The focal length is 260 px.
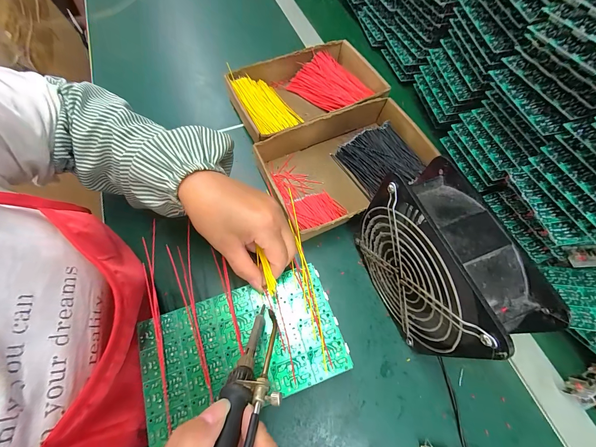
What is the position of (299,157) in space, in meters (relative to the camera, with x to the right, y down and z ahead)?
(0.002, -0.103, 0.400)

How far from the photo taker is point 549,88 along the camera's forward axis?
0.902ft

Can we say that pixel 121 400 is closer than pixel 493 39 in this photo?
Yes

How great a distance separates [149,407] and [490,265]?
0.950 ft

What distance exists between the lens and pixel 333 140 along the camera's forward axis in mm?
415

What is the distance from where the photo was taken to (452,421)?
263mm

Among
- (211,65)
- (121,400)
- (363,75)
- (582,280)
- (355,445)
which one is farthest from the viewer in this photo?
(211,65)

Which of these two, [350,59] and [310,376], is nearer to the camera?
[310,376]

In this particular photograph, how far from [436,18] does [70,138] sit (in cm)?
52.3

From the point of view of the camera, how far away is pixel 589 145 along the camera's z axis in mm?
248

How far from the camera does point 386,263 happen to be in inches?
10.43

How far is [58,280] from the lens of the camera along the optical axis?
0.671 feet

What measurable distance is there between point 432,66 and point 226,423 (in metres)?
0.527

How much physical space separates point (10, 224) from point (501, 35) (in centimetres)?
52.7

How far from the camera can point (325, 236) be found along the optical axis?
0.343 meters

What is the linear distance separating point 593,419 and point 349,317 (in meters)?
0.275

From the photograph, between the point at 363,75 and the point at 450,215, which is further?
the point at 363,75

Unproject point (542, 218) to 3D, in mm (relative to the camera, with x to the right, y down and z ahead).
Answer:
(272, -5, 286)

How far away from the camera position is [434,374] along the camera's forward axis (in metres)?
0.281

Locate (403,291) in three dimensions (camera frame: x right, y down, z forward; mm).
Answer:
(103, 66, 253)

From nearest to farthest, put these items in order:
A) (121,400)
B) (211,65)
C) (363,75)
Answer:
(121,400) < (363,75) < (211,65)

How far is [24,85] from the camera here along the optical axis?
24.2 centimetres

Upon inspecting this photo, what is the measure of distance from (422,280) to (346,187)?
0.189m
